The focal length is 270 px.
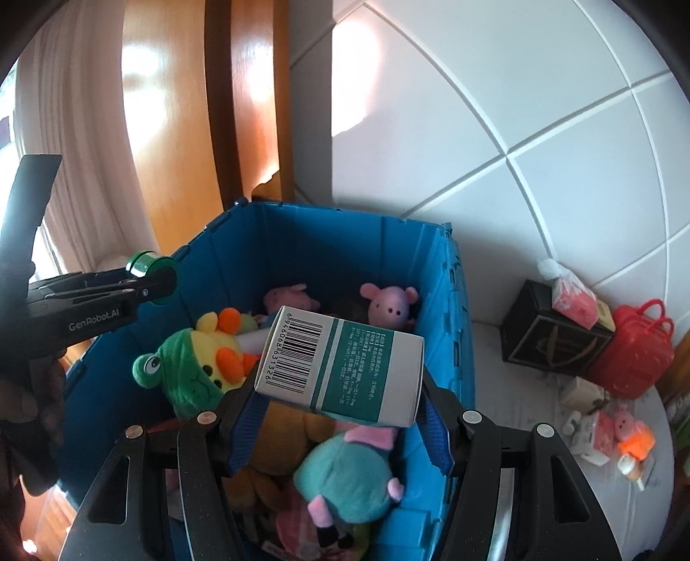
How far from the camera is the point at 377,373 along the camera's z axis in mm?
89

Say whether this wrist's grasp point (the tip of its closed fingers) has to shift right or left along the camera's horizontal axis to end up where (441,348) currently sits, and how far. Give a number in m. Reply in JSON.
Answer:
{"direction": "right", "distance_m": 0.104}

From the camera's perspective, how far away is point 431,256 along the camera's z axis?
0.44 metres

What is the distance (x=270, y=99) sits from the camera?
36.1 centimetres

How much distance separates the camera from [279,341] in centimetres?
9.4

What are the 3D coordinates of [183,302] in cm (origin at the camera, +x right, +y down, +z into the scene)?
(-24.0, 1.2, 35.7)

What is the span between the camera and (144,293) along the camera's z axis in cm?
14.6

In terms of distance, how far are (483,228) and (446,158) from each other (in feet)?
0.57

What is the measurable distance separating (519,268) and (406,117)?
0.42 m

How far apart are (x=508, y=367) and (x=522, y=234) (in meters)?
0.32

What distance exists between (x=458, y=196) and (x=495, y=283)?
0.24 metres

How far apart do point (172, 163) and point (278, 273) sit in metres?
0.36

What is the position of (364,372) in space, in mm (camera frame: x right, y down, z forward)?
(8, 27, 89)

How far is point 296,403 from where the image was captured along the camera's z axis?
3.27 inches

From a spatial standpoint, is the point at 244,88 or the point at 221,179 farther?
the point at 221,179

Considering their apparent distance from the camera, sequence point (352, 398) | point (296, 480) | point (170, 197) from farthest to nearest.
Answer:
point (170, 197) > point (296, 480) > point (352, 398)

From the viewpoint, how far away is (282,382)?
0.09 meters

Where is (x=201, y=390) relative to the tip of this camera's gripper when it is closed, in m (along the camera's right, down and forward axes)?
(-0.143, 0.061, 0.105)

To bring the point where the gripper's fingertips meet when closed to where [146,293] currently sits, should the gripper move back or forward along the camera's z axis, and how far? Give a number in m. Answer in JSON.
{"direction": "forward", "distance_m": 0.019}

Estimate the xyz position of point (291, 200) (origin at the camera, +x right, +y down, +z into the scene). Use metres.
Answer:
(-0.103, -0.202, 0.537)

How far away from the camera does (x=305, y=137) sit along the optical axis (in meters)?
0.50

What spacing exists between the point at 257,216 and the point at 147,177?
0.34 metres

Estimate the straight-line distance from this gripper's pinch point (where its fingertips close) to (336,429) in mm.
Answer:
192

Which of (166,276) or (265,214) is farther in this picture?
(265,214)

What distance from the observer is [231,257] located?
464 millimetres

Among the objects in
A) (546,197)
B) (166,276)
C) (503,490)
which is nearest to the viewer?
(166,276)

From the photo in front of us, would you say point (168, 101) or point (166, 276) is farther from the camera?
point (168, 101)
